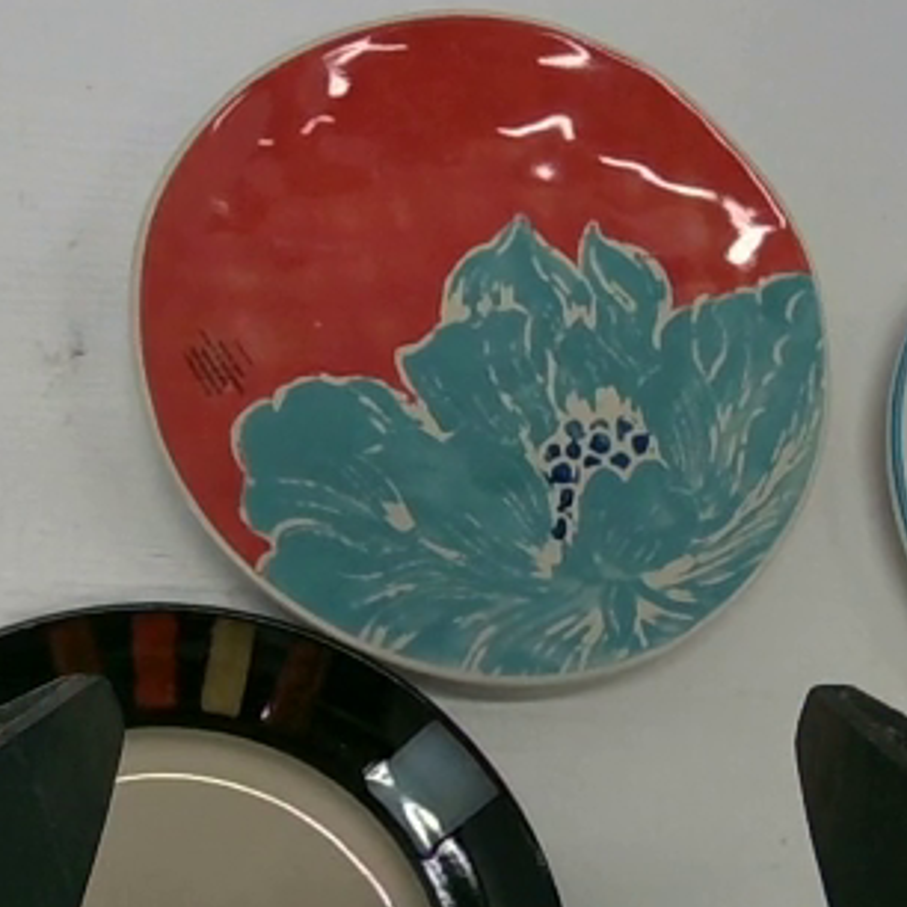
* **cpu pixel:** Not in this picture.
* **floral plate pixel:** column 454, row 348
